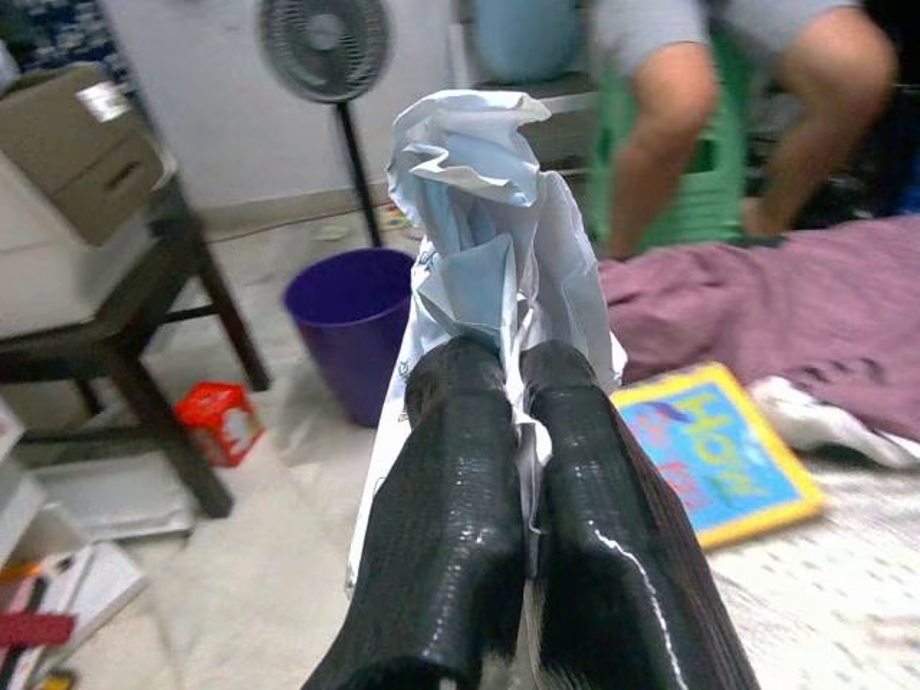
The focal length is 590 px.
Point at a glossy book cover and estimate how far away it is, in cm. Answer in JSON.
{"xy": [719, 453], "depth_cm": 50.3}
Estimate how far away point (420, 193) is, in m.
0.096
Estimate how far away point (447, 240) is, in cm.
9.7
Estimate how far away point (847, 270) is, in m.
0.690
